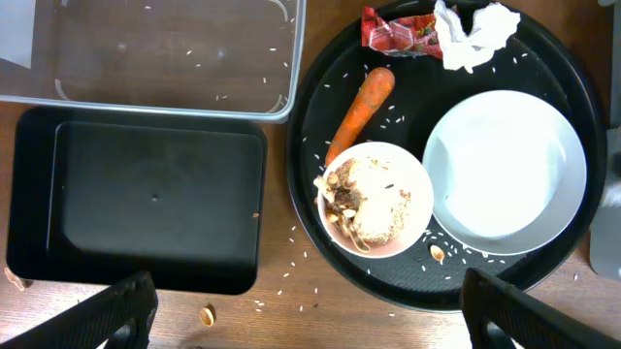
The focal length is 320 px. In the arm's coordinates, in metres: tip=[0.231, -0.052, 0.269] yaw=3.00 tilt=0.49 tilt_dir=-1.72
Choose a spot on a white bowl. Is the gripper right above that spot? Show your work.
White bowl: pixel (374, 198)
Where the gripper would land: (309, 211)
Error right in the picture ≈ 0.072 m
Error up in the picture ≈ 0.017 m
Picture right, in the arm's axes = (cos(yaw), sin(yaw)) = (cos(3.00), sin(3.00)) = (-0.990, 0.141)
Picture up, in the arm's axes = (-sin(yaw), cos(yaw)) = (-0.141, -0.990)
Move = error right × picture right + error up × picture up = 0.072 × (-0.990, 0.141) + 0.017 × (-0.141, -0.990) = (-0.074, -0.007) m
Goal = tip + move = (0.231, -0.052) + (-0.074, -0.007) = (0.157, -0.059) m
Distance to move = √((-0.074)² + (-0.007)²) = 0.074 m
Lined up (within 0.02 m)? 0.074 ≥ 0.02, so no
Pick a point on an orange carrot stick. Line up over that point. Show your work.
Orange carrot stick: pixel (361, 107)
Where the gripper would land: (309, 211)
Error right in the picture ≈ 0.056 m
Error up in the picture ≈ 0.118 m
Picture right, in the arm's axes = (cos(yaw), sin(yaw)) = (cos(3.00), sin(3.00)) = (-0.990, 0.141)
Picture up, in the arm's axes = (-sin(yaw), cos(yaw)) = (-0.141, -0.990)
Move = error right × picture right + error up × picture up = 0.056 × (-0.990, 0.141) + 0.118 × (-0.141, -0.990) = (-0.072, -0.109) m
Goal = tip + move = (0.231, -0.052) + (-0.072, -0.109) = (0.159, -0.161) m
Distance to move = √((-0.072)² + (-0.109)²) = 0.131 m
Lined up already (within 0.02 m)? 0.131 ≥ 0.02, so no
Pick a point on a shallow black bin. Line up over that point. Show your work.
Shallow black bin: pixel (146, 203)
Where the gripper would land: (309, 211)
Error right in the picture ≈ -0.197 m
Error up in the picture ≈ 0.007 m
Picture right, in the arm's axes = (cos(yaw), sin(yaw)) = (cos(3.00), sin(3.00)) = (-0.990, 0.141)
Picture up, in the arm's axes = (-sin(yaw), cos(yaw)) = (-0.141, -0.990)
Move = error right × picture right + error up × picture up = -0.197 × (-0.990, 0.141) + 0.007 × (-0.141, -0.990) = (0.194, -0.035) m
Goal = tip + move = (0.231, -0.052) + (0.194, -0.035) = (0.425, -0.087) m
Distance to move = √(0.194² + (-0.035)²) = 0.197 m
Lined up already (within 0.02 m)? 0.197 ≥ 0.02, so no
